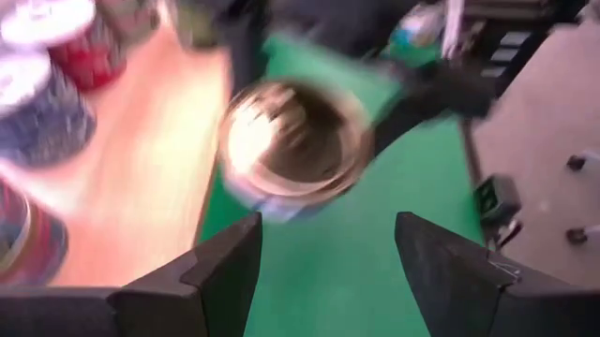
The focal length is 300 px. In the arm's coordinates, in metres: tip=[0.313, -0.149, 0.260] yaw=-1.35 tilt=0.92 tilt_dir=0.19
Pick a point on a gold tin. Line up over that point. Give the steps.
Gold tin: pixel (292, 140)
Where the gripper would land: (303, 318)
Error right in the picture: about -0.015 m
Error up in the picture: about 0.063 m
Picture right, in the arm's axes = (cos(yaw), sin(yaw)) = (cos(-1.35), sin(-1.35)) = (0.219, -0.976)
Picture up, in the arm's axes = (-sin(yaw), cos(yaw)) = (0.976, 0.219)
Move = error right * picture right + error up * picture up = -0.015 * (0.219, -0.976) + 0.063 * (0.976, 0.219) = (0.058, 0.028) m
Goal = tip + move = (0.313, -0.149) + (0.058, 0.028) = (0.371, -0.121) m
Length of the move = sqrt(0.058^2 + 0.028^2) = 0.064 m
Already lined up (within 0.02 m)? 0.064 >= 0.02, so no
